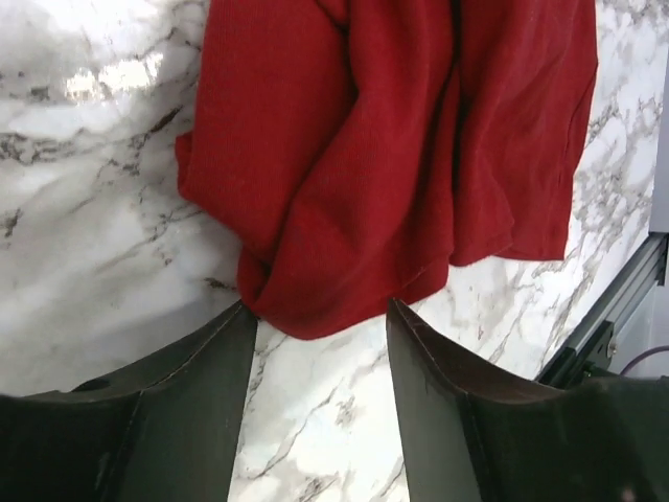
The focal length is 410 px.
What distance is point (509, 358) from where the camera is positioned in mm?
338

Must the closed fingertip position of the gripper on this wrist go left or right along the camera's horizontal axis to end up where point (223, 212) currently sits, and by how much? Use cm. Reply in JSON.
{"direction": "left", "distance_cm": 2.9}

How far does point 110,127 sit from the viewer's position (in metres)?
0.120

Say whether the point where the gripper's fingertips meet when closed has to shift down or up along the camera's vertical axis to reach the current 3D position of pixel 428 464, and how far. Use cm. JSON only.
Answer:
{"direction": "down", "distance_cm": 2.2}

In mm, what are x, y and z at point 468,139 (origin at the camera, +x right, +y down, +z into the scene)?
(53, -47, 164)

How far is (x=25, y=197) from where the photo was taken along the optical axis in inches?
4.35

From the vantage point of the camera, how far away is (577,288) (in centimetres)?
41.5

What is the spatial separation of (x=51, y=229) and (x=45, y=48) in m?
0.048

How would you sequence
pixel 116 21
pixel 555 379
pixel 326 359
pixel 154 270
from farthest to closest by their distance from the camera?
pixel 555 379 > pixel 326 359 > pixel 154 270 > pixel 116 21

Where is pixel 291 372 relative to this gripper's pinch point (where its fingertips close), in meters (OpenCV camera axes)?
(-0.015, 0.034, 0.037)

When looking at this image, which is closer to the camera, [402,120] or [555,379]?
[402,120]

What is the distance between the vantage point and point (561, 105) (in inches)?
11.67

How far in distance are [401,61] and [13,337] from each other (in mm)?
149

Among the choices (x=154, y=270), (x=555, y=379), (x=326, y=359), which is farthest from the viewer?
(x=555, y=379)

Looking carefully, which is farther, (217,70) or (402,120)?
(402,120)

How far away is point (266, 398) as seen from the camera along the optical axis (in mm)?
179

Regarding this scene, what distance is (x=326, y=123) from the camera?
0.142 metres

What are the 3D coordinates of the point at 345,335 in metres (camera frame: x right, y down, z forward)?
(0.004, 0.039, 0.203)

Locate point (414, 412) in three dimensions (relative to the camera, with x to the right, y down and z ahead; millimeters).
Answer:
(18, 36, 93)

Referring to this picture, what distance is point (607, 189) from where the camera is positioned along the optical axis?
418 mm

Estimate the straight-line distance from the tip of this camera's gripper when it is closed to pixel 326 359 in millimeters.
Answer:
59

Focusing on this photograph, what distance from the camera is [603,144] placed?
38.7 cm

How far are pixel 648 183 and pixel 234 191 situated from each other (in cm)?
57.9

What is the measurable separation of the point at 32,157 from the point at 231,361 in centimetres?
7.7

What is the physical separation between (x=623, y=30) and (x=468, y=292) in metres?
0.297

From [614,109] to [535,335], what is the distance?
23.0 cm
